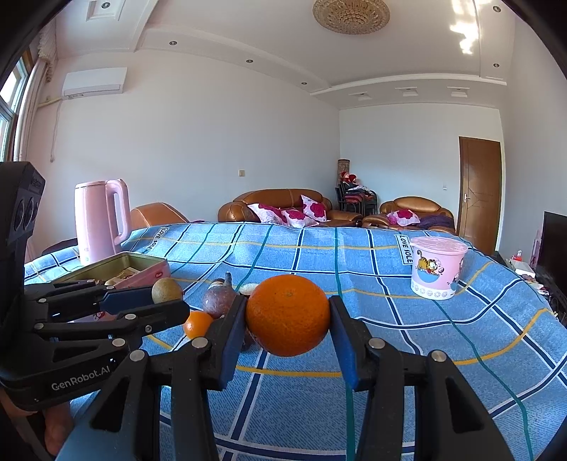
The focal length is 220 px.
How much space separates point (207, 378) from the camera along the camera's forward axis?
0.062m

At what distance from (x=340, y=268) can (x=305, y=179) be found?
11.595 ft

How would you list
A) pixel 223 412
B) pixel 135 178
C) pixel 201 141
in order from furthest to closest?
pixel 201 141 → pixel 135 178 → pixel 223 412

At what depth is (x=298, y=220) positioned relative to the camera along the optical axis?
2.695 metres

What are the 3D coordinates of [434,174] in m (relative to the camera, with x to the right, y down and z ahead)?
(2.725, -1.275, 3.155)

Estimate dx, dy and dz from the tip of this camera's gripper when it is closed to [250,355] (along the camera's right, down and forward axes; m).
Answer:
(-0.036, 0.072, 0.062)

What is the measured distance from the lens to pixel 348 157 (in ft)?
14.049

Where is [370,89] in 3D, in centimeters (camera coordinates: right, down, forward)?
(150.8, -276.8, 296.6)

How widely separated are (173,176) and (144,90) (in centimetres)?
119.0

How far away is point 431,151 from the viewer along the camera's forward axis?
10.175 ft

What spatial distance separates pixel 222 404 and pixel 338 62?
148.58 inches

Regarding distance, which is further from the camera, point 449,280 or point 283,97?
point 283,97

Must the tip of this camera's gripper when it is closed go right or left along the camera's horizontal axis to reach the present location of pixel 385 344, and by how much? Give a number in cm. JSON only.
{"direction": "right", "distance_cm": 3.9}

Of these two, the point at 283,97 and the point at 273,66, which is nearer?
the point at 273,66

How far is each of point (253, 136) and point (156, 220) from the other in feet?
7.289

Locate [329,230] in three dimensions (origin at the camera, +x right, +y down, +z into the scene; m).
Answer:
(0.098, -0.032, 0.490)

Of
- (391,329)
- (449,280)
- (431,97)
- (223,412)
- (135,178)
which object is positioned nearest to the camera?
(223,412)

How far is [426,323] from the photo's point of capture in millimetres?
219

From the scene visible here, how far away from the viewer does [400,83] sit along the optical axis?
2.495 metres

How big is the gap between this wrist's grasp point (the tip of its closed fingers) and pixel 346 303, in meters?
0.169

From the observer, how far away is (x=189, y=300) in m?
0.281

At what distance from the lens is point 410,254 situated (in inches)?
15.68

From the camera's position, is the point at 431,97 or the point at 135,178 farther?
the point at 431,97

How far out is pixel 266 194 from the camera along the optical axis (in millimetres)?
2942

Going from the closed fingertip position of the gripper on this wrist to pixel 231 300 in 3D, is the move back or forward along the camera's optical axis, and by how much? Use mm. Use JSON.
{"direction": "forward", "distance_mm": 101}

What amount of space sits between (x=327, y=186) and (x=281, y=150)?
133.1 centimetres

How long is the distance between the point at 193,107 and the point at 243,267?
8.843 feet
